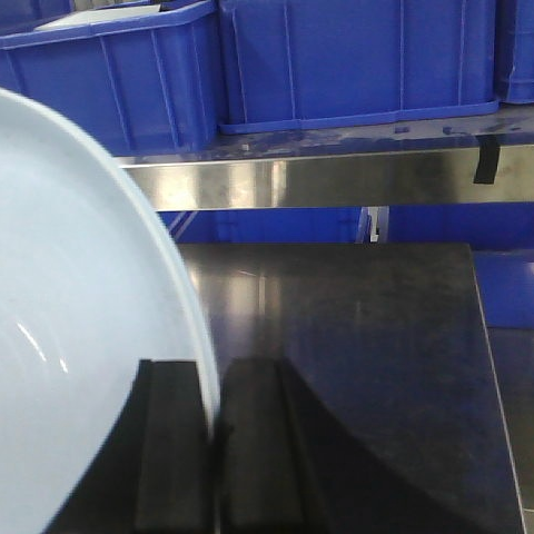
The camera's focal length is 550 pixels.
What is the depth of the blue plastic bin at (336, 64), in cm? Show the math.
True size ≈ 32.0 cm
Endpoints: (226, 66), (492, 62)
Apparent size = √((492 - 226)² + (66 - 62)²) = 266 px
Distance = focal length × true size / apparent size = 550 × 32.0 / 266 = 66.2 cm
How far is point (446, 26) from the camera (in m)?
0.641
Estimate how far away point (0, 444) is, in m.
0.158
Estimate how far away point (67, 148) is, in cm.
14.1
